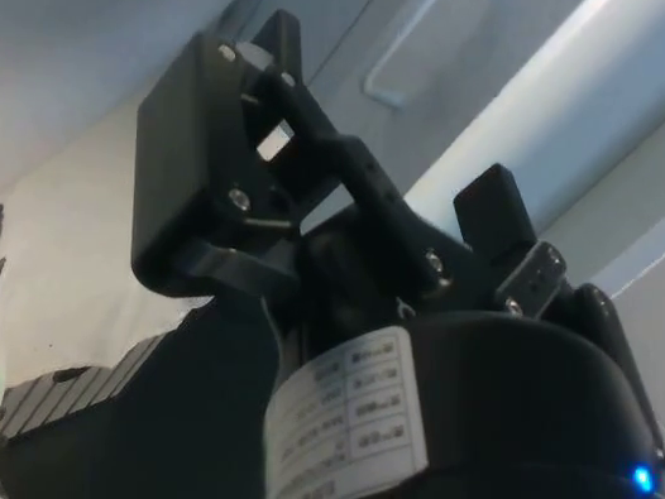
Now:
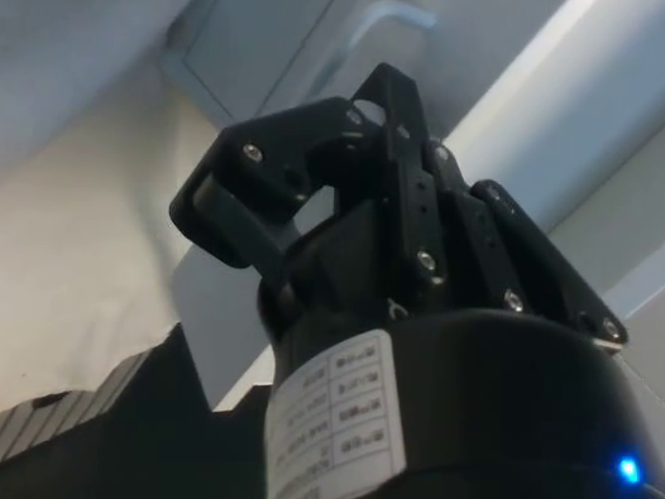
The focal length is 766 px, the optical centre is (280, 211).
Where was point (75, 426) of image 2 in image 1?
[87, 406]
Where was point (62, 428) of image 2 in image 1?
[76, 407]
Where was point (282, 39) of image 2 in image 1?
[330, 23]
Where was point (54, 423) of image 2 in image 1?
[70, 400]
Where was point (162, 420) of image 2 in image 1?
[171, 404]
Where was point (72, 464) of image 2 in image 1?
[84, 442]
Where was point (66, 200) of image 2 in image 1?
[114, 170]
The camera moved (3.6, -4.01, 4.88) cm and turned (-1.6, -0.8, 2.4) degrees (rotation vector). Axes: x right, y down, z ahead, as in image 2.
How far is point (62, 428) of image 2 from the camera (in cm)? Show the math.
Match in image 1: (76, 407)
Lens distortion: small
Without the rotation = (76, 407) rotated by (1.6, 0.8, -2.4) degrees = (97, 392)
Disparity in y = 392 - 428 = -36 px
Pixels from centre = 392 - 211 = 181 px
Depth = (focal length * move down - pixels from centre * move ahead) / disparity = (766 * (-4.01) - 181 * 4.88) / (-36) = (-3071.66 - 883.28) / (-36) = -3954.94 / (-36) = 109.9 cm
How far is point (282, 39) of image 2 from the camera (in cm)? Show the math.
Match in image 1: (330, 23)
Lens distortion: small
Without the rotation = (330, 23) rotated by (1.6, 0.8, -2.4) degrees = (333, -2)
Disparity in x = 333 - 282 = 51 px
Pixels from centre = 333 - 280 = 53 px
Depth = (focal length * move right - pixels from centre * move ahead) / disparity = (766 * 3.6 - 53 * 4.88) / 51 = (2757.6 - 258.64) / 51 = 2498.96 / 51 = 49.0 cm
